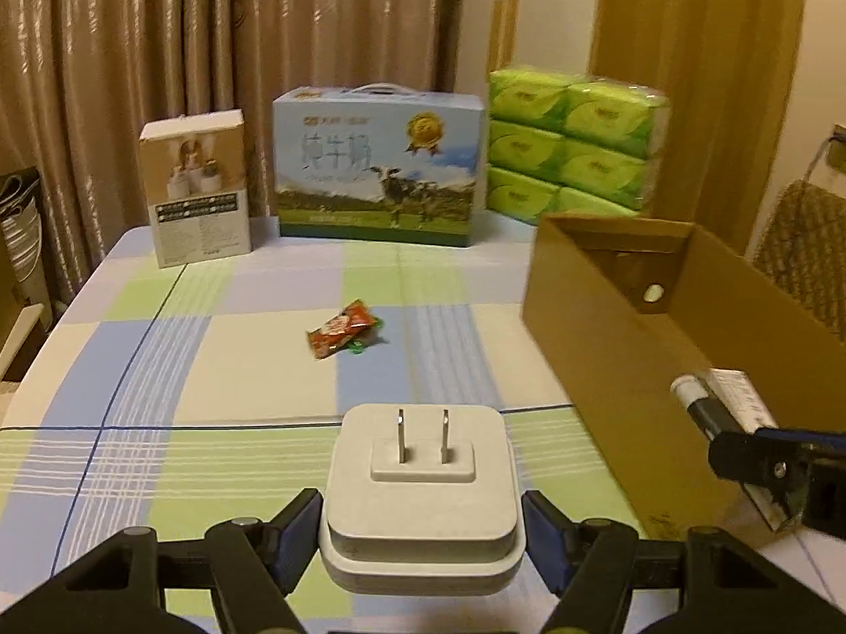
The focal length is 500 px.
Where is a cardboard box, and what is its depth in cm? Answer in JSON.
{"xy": [615, 348], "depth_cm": 35.4}
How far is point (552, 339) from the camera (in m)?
0.466
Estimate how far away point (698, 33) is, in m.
0.606
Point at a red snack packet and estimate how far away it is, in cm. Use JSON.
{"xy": [335, 333], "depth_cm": 46.8}
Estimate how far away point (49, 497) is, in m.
0.308
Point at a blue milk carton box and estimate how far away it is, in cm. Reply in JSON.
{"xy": [379, 159], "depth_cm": 59.7}
